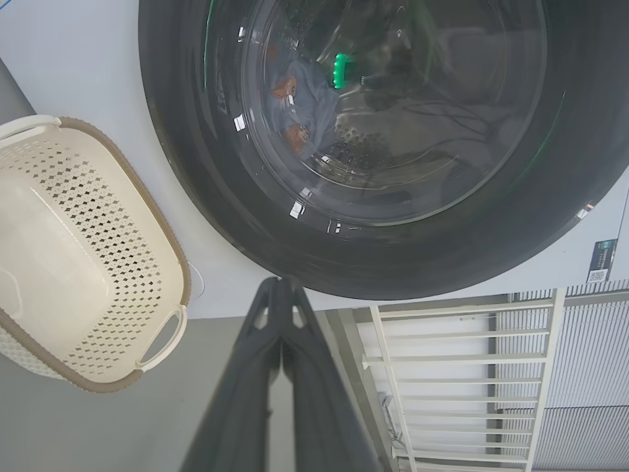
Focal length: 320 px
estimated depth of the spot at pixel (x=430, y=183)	359 mm.
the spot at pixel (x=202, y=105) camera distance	314 mm.
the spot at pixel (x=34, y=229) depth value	386 mm.
